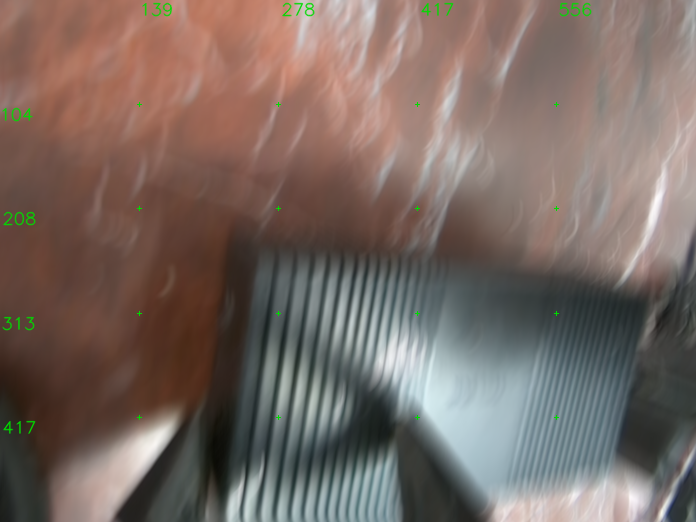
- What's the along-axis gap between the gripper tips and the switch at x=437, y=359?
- Around 10 mm to go.
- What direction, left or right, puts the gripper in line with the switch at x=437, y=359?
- Going by the photo, right.
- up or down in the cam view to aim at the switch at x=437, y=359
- Up, toward the switch at x=437, y=359.
